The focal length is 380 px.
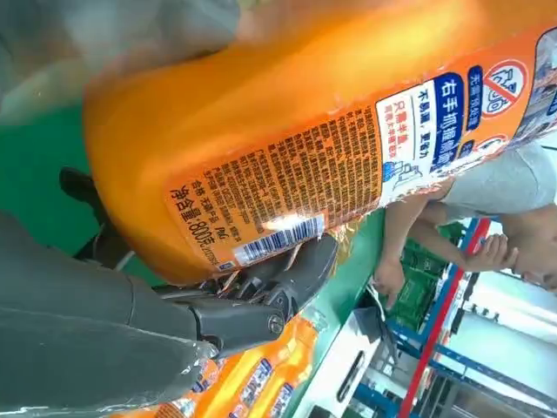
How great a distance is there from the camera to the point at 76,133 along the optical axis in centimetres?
22.7

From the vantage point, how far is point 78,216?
0.245 meters

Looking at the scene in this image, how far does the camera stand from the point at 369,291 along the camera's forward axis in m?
0.926

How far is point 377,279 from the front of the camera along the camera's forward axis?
94.5 cm
